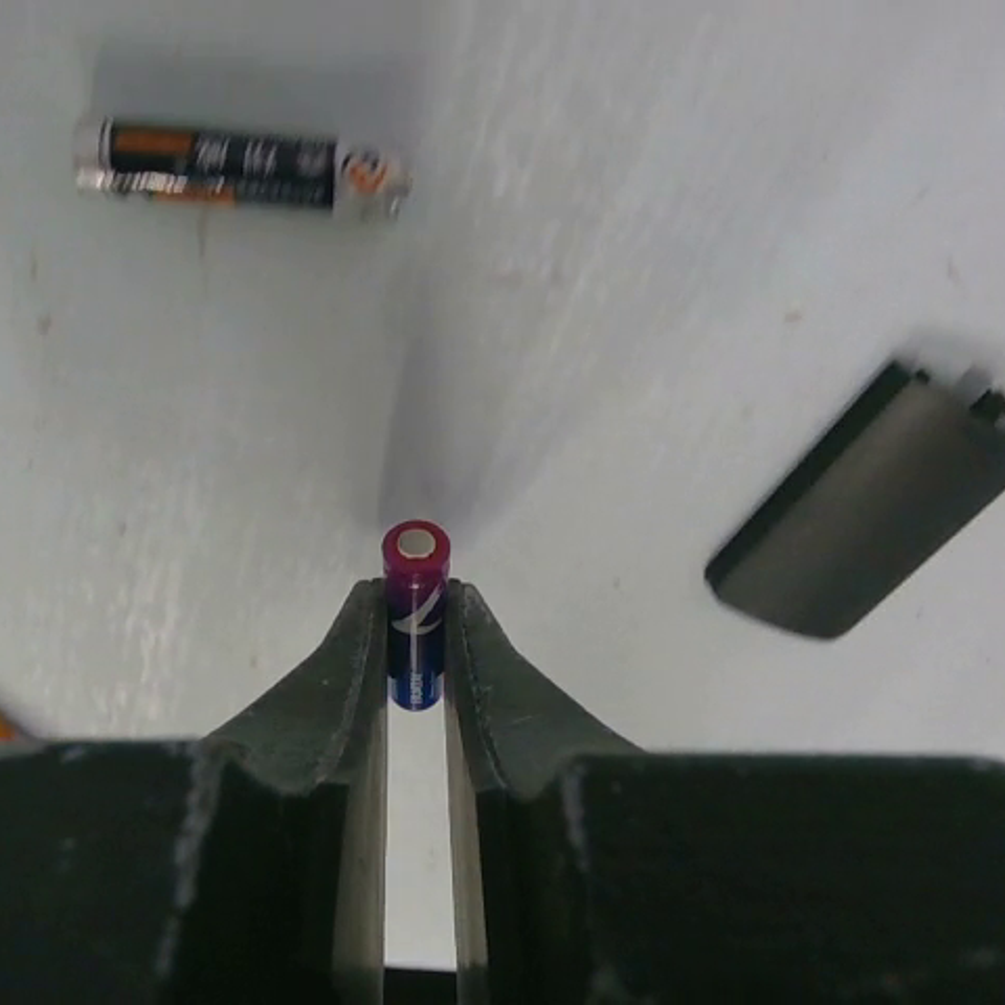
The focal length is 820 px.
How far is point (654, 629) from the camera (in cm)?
18.1
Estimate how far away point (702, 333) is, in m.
0.137
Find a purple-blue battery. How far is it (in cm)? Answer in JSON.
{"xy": [413, 545], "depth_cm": 13.1}
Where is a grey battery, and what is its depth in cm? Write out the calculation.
Pixel: (120, 158)
Edge pixels: (73, 152), (409, 184)
Size in the image = sqrt((409 - 73)^2 + (184 - 152)^2) = 338 px
Actual size ≈ 4.3 cm
Depth = focal length * actual size / size in the image = 820 * 4.3 / 338 = 10.4 cm
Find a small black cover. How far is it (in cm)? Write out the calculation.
Pixel: (916, 459)
Edge pixels: (744, 610), (988, 389)
Size in the image = sqrt((988 - 744)^2 + (610 - 389)^2) = 329 px
Actual size ≈ 6.1 cm
Depth = focal length * actual size / size in the image = 820 * 6.1 / 329 = 15.2 cm
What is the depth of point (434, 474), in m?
0.150
